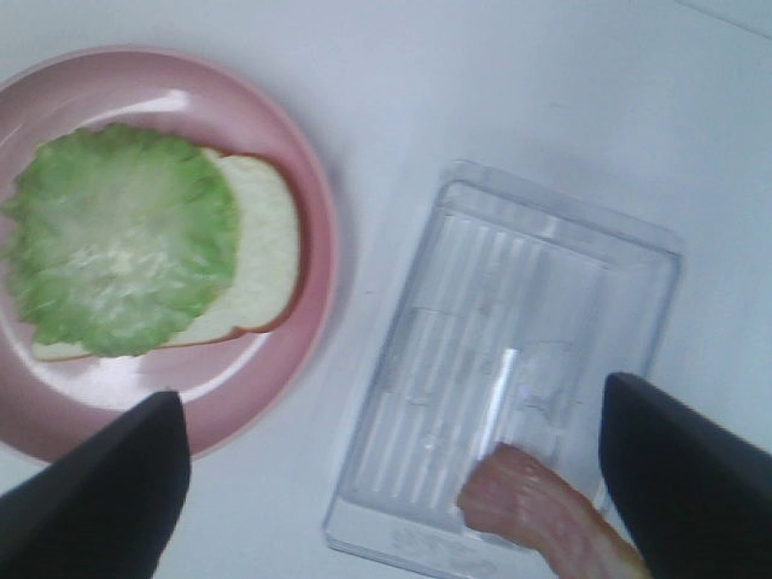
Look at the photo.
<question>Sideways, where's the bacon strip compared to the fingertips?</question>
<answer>73 mm to the right</answer>
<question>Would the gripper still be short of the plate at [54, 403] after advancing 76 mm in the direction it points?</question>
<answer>yep</answer>
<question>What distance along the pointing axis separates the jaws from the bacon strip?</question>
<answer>164 mm</answer>
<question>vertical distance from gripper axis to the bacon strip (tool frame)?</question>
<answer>166 mm down</answer>
